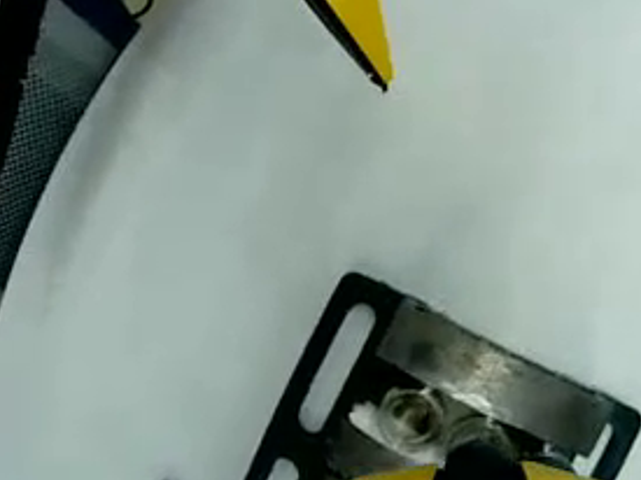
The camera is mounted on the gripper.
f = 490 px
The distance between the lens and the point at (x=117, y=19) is 27.2 centimetres.
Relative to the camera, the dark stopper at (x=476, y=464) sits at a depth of 11.2 centimetres.
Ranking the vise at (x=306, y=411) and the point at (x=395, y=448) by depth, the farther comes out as the vise at (x=306, y=411).
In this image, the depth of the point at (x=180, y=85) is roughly 24.1 centimetres.
